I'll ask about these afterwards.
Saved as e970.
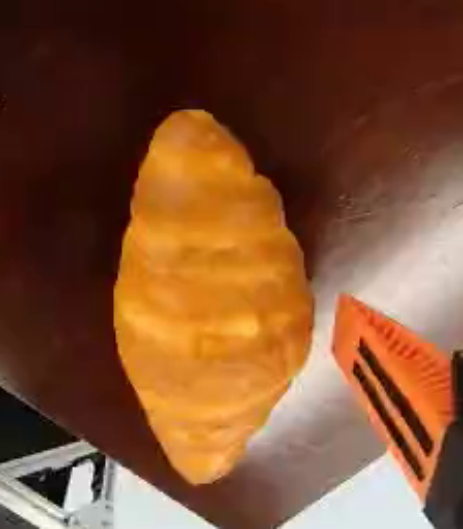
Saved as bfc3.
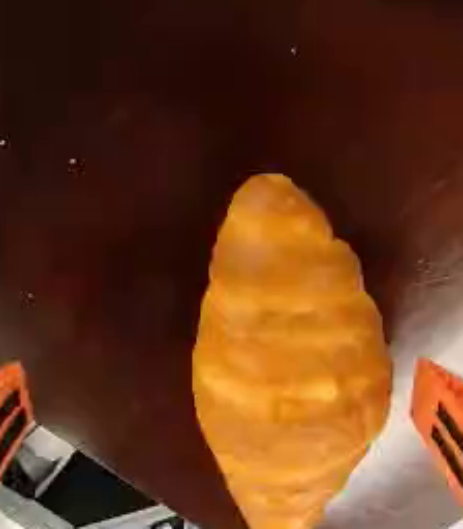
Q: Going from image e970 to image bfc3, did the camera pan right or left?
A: left
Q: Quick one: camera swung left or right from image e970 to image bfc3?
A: left
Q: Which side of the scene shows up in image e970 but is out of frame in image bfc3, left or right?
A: right
